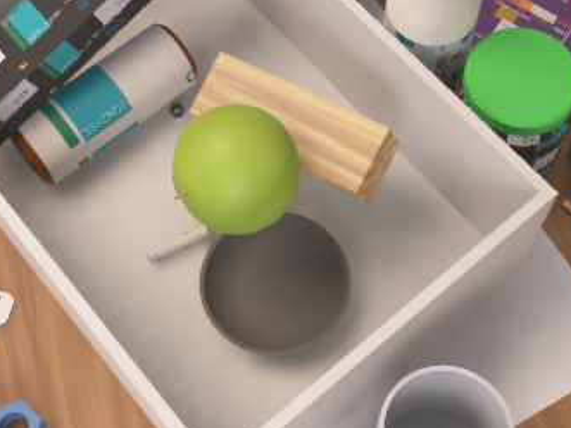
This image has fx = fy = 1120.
Query: please estimate depth for the can seen at x=106, y=102
Result: about 30.2 inches
Query: What is the direct line distance between the can seen at x=106, y=102 and point x=380, y=201?
Result: about 8.0 inches
Query: Need depth of point x=19, y=206 from the camera.
Result: about 31.2 inches
